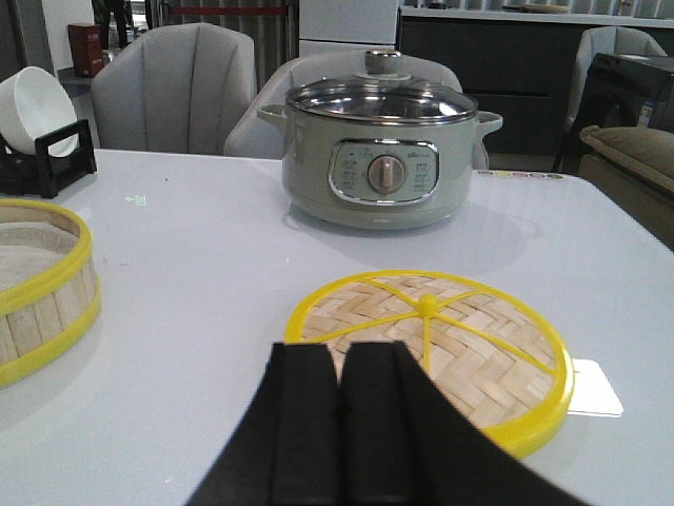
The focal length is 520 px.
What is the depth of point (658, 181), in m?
1.253
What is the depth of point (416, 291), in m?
0.439
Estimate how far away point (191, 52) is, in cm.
147.6
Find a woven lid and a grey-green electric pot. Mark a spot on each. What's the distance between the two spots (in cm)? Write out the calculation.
Woven lid: pixel (490, 352), depth ≈ 37.2 cm
Grey-green electric pot: pixel (377, 152), depth ≈ 55.2 cm
Difference in the image plane ≈ 18.6 cm
Depth difference = 55.2 - 37.2 = 18.0 cm
Straight-line distance = sqrt(difference in the image plane^2 + depth difference^2) = sqrt(18.6^2 + 18.0^2) = 25.9 cm
